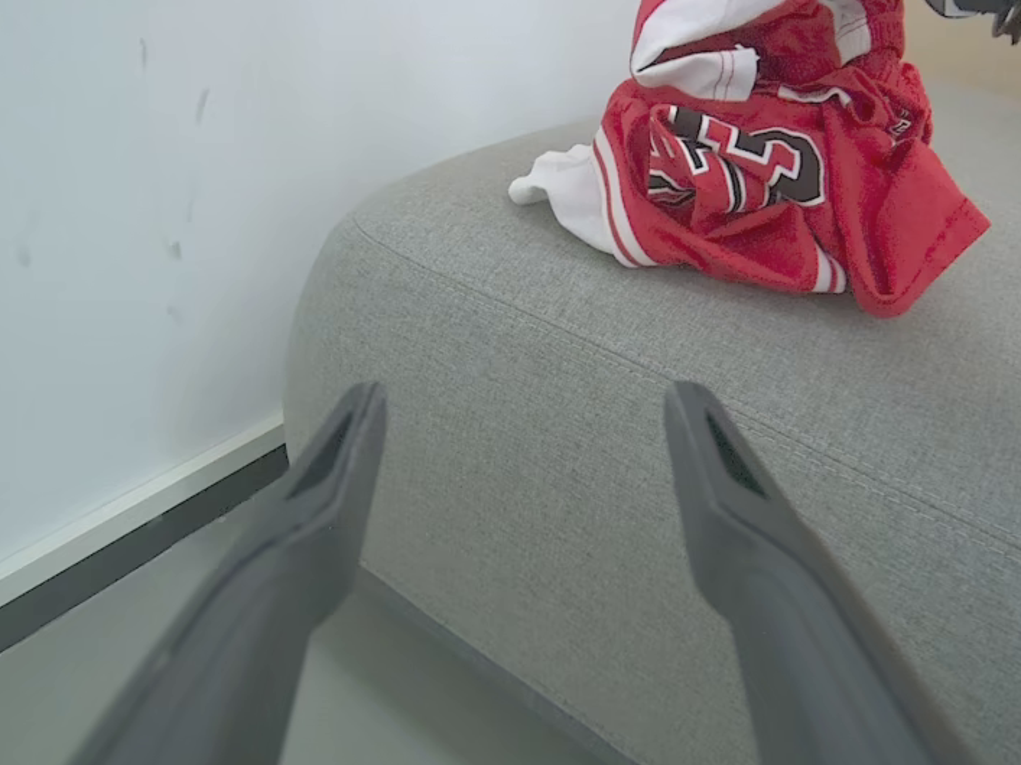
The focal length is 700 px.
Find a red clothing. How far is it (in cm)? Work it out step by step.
Position in the image: (763, 178)
Endpoints: (634, 27), (960, 254)
Span in pixels = √((960 - 634)² + (254 - 27)²) = 397 px
Real span ≈ 18.3 cm
Depth = focal length × real span / span in pixels = 700 × 18.3 / 397 = 32.3 cm
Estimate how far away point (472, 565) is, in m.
0.39
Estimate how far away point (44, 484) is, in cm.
45.2
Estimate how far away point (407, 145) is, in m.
0.61
